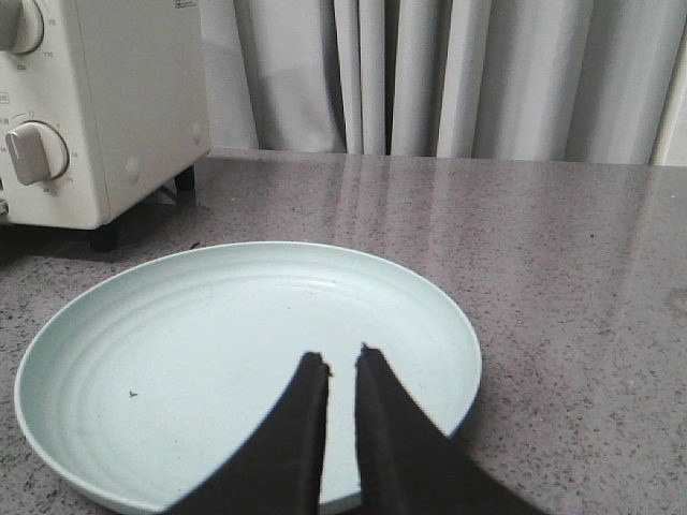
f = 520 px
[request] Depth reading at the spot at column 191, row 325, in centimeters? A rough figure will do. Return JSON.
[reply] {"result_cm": 29}
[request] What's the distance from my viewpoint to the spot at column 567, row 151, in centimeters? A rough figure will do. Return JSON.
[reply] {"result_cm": 68}
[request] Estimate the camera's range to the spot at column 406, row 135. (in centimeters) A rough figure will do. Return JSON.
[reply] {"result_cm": 66}
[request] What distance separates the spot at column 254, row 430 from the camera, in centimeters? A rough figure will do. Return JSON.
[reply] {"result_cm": 8}
